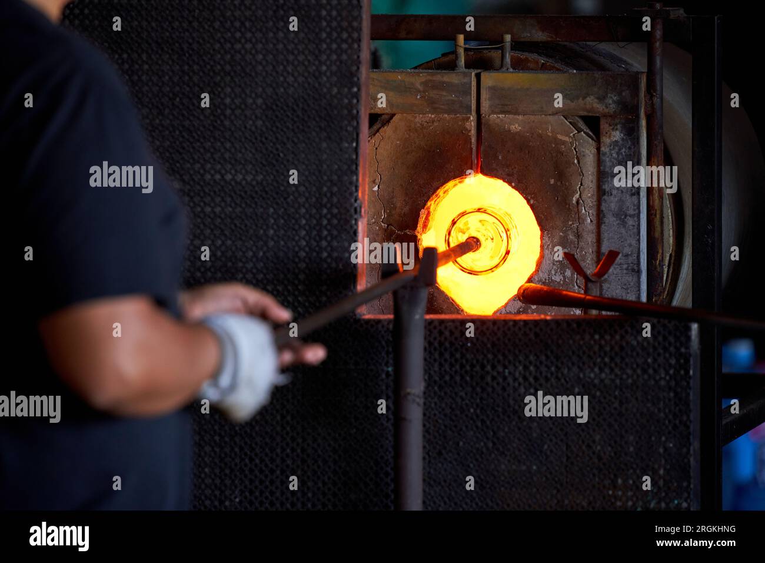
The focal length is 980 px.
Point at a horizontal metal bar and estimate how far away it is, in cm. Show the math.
Pixel: (521, 27)
Opposite edges: (372, 27), (688, 30)
Size in the image = √((688 − 372)² + (30 − 27)²) = 316 px
Actual size ≈ 78.8 cm
Depth = focal length × actual size / size in the image = 980 × 78.8 / 316 = 244.4 cm
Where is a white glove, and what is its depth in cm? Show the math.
Pixel: (242, 366)
Opposite edges: (241, 421), (244, 315)
Size in the image = √((244 − 241)² + (421 − 315)²) = 106 px
Actual size ≈ 14.5 cm
Depth = focal length × actual size / size in the image = 980 × 14.5 / 106 = 134.1 cm
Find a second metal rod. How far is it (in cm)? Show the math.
Pixel: (368, 295)
Opposite edges: (276, 341), (478, 239)
Size in the image = √((478 − 276)² + (341 − 239)²) = 226 px
Actual size ≈ 37.9 cm
Depth = focal length × actual size / size in the image = 980 × 37.9 / 226 = 164.3 cm
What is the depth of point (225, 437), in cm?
189.4
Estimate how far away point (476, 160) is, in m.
2.513
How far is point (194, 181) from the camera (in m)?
1.902
